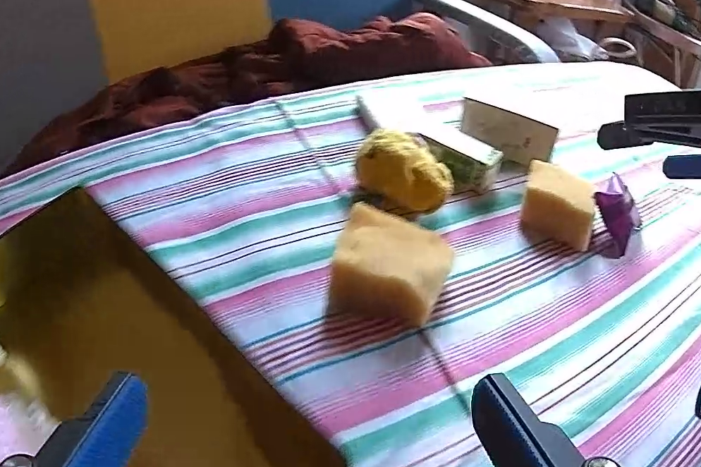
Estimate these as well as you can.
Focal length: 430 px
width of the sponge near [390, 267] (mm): 65
